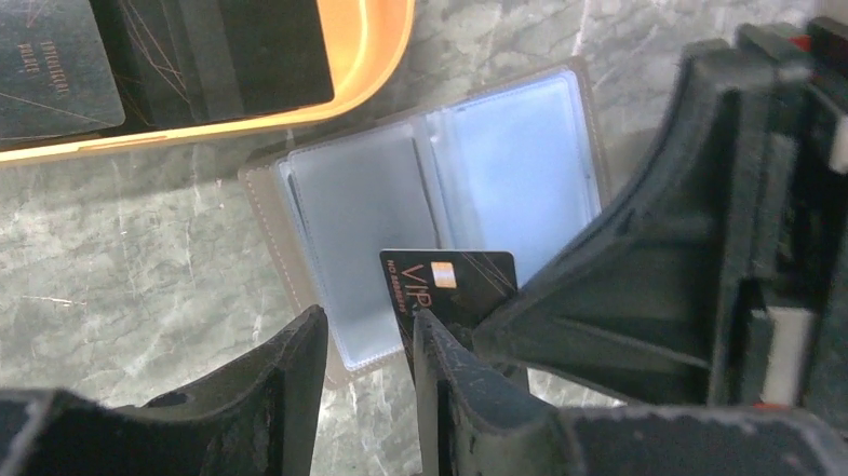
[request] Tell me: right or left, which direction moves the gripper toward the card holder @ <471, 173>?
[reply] right
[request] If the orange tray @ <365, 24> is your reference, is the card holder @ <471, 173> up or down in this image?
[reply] down
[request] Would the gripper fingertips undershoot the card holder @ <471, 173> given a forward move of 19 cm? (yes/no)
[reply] No
